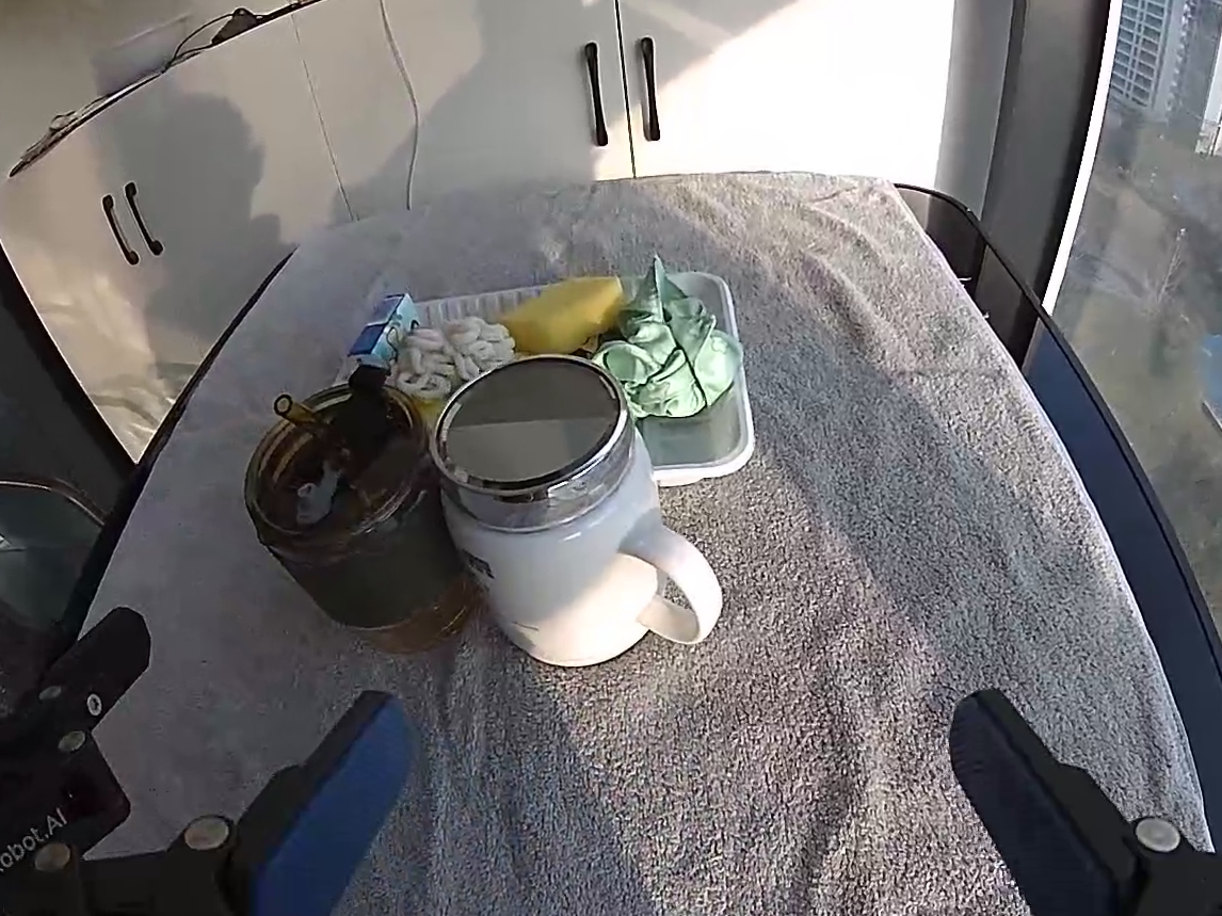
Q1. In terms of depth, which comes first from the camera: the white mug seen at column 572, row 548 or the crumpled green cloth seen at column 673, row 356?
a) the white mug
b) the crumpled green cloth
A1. a) the white mug

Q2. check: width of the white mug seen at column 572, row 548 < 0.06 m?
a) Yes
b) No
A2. b) No

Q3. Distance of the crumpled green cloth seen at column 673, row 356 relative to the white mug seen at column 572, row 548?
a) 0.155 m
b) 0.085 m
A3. a) 0.155 m

